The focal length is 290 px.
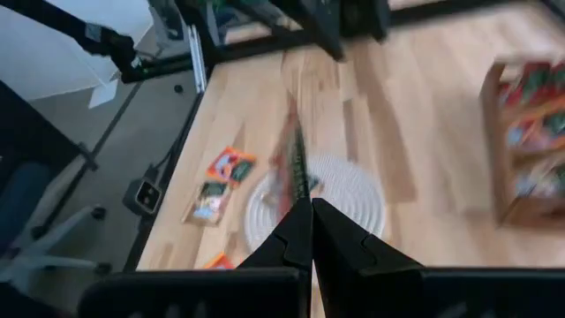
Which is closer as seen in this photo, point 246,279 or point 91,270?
point 246,279

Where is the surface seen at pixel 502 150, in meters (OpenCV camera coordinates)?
(0.258, -0.010, 0.341)

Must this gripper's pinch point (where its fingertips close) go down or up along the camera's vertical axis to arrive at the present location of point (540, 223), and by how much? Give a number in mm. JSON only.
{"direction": "down", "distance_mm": 50}

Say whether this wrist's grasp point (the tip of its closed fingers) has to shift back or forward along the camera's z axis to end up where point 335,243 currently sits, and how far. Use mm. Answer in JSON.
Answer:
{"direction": "back", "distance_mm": 39}

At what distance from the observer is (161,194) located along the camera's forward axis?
482mm

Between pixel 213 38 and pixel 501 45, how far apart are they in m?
0.62

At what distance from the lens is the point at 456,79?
50.0cm

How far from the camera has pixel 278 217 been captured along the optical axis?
400mm

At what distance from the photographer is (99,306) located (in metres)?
0.04

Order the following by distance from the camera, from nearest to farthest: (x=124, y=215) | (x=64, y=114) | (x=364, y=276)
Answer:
1. (x=364, y=276)
2. (x=124, y=215)
3. (x=64, y=114)

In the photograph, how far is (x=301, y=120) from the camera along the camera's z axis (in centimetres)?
53.1

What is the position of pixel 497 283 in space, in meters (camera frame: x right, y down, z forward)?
(0.026, 0.015, 0.035)

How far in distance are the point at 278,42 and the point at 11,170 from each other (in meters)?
1.25

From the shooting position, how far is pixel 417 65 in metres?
0.55

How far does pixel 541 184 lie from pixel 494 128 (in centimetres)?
9.5

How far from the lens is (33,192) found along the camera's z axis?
3.887ft

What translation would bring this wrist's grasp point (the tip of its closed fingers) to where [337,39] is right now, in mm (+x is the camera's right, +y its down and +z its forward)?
(21, -96, 75)

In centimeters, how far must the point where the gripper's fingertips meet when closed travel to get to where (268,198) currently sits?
31.7

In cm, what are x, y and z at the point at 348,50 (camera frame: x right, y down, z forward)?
(13.5, -24.2, 64.1)

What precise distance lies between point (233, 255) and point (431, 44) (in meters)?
0.55

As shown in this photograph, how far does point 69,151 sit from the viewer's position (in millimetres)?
1988

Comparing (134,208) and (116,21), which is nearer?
(134,208)

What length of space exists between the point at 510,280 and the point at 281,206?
1.248ft

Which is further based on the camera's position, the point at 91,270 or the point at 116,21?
the point at 116,21

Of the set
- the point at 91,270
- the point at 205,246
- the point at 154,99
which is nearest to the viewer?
the point at 205,246

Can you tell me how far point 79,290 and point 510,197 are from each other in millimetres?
1751

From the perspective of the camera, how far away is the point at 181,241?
16.61 inches
